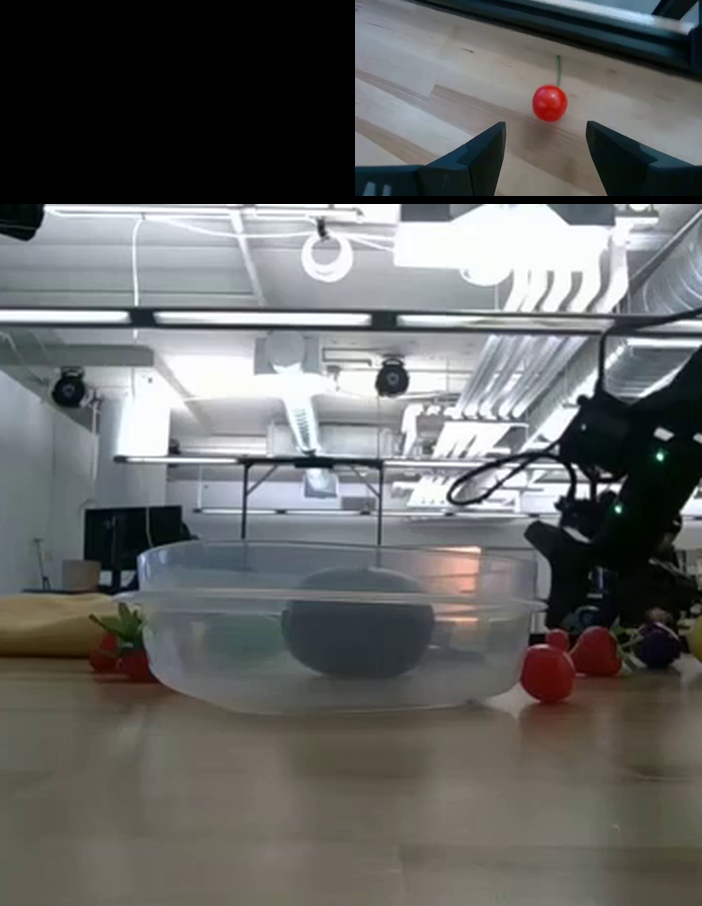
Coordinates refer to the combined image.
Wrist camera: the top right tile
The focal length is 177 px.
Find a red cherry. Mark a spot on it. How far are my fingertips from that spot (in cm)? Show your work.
Where the fingertips would meet: at (548, 128), depth ≈ 10.9 cm
Red cherry: at (550, 102), depth ≈ 11.7 cm
Forward = object depth - fingertip depth = 11.7 - 10.9 = 0.8 cm
Right of the fingertips ≈ 0.2 cm
Down from the fingertips ≈ -1.6 cm
Total distance = √(forward² + right² + down²) = √(0.8² + 0.2² + (-1.6)²) = 1.8 cm
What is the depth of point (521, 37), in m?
0.16
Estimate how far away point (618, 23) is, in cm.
12.7
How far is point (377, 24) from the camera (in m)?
0.19
